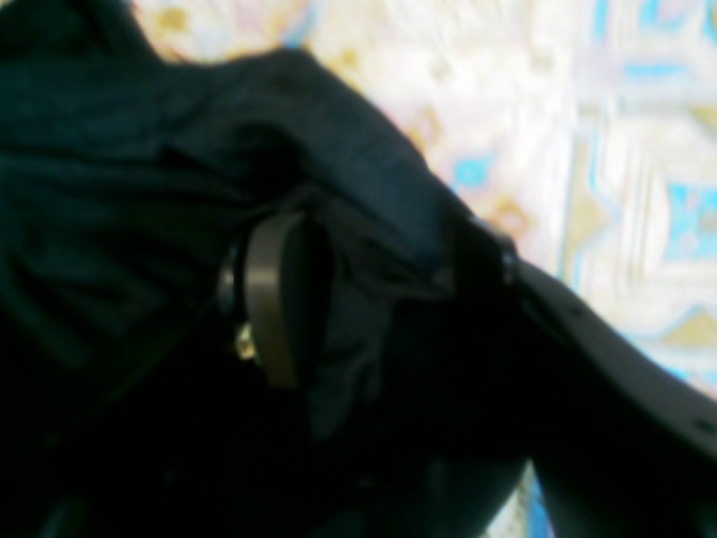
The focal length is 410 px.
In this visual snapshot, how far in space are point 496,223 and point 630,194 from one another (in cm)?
4.2

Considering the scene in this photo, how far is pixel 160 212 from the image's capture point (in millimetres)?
138

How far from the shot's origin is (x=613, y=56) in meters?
0.129

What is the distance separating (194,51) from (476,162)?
0.355 ft

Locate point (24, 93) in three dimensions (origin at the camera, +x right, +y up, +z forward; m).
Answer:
(-0.115, 0.061, 0.145)

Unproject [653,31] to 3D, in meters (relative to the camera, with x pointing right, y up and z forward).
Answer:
(0.095, 0.077, 0.127)

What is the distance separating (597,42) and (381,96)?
0.073 metres

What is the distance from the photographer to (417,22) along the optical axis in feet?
0.464

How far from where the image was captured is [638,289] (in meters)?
0.123

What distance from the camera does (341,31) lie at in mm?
146

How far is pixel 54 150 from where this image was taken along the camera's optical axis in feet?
0.476

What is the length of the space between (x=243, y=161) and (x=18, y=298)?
92 mm

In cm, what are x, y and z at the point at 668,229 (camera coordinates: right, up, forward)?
(9.6, 1.2, 12.2)

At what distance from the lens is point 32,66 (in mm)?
146

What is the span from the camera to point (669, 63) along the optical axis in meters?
0.125

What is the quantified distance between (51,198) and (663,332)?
8.09 inches

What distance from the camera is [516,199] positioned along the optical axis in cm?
13.2
